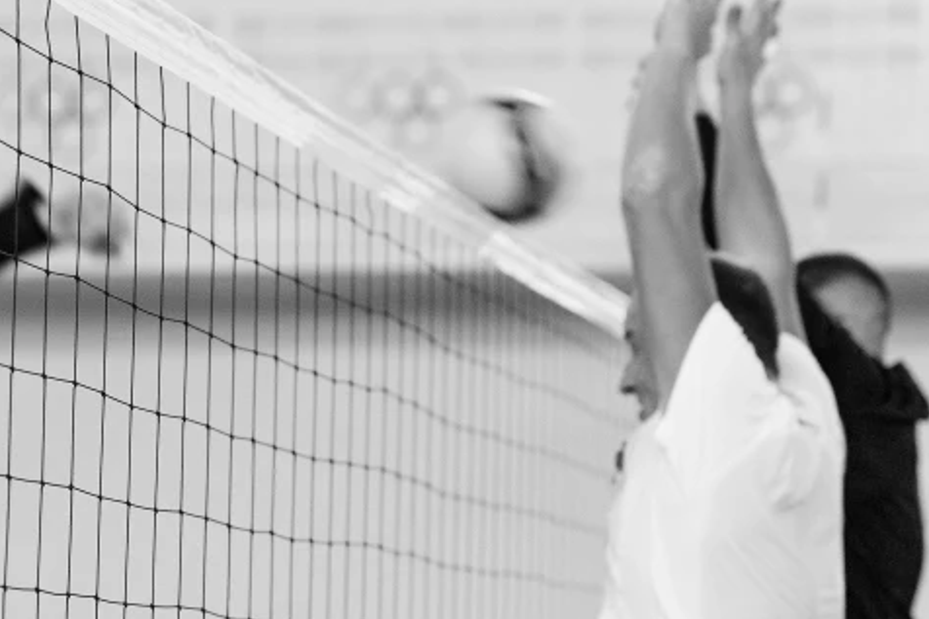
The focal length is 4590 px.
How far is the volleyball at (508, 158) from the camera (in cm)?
968.0
